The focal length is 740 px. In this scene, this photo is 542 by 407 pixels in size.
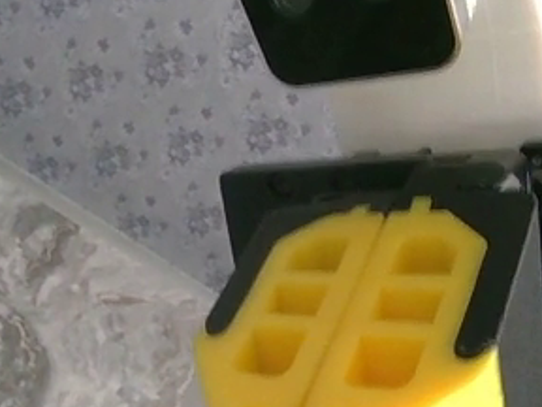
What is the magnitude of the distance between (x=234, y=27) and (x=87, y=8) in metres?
0.141

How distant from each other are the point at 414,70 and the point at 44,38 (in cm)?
62.6

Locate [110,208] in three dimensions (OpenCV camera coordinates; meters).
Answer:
(-0.178, 0.005, 0.810)

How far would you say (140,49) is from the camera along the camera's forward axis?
2.278 ft

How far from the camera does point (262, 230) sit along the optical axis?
145 millimetres

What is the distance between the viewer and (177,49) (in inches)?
26.97

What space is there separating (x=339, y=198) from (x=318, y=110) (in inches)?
21.30

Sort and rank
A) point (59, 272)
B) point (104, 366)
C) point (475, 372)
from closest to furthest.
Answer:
point (475, 372), point (104, 366), point (59, 272)

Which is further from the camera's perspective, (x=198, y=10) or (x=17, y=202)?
(x=17, y=202)

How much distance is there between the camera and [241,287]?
0.433 ft

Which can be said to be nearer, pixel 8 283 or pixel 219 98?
pixel 8 283

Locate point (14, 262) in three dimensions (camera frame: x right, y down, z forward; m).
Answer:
(-0.233, 0.054, 0.659)

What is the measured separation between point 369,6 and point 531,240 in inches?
2.17

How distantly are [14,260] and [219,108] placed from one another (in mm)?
237

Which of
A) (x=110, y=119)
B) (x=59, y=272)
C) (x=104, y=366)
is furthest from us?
(x=110, y=119)

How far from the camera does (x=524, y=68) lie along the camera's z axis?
0.507 feet

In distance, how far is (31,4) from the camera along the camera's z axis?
694 mm

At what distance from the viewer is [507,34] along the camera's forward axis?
152 mm

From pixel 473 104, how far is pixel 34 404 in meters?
0.512

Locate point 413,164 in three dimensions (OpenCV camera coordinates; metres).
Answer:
(0.029, -0.008, 0.154)

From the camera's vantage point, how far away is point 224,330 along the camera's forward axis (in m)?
0.123

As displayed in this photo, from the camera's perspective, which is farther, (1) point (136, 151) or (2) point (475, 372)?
(1) point (136, 151)

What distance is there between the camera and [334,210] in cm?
14.5
